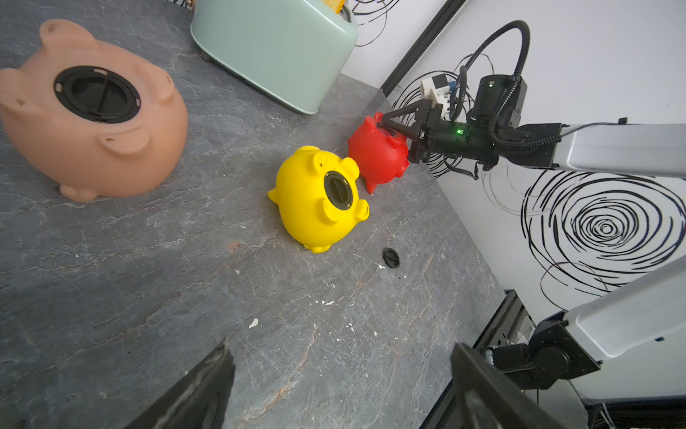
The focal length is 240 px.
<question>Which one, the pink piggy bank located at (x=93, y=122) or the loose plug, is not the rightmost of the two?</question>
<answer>the pink piggy bank</answer>
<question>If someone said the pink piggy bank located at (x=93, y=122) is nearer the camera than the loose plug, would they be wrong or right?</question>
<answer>right</answer>
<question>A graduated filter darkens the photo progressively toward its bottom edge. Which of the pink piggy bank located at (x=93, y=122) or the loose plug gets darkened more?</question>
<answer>the loose plug</answer>
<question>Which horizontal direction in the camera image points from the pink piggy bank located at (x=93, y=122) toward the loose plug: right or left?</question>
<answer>right</answer>
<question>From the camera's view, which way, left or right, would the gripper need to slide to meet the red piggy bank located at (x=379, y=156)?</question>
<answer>right</answer>
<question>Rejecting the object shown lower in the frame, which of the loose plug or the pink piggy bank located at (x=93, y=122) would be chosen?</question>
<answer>the pink piggy bank</answer>
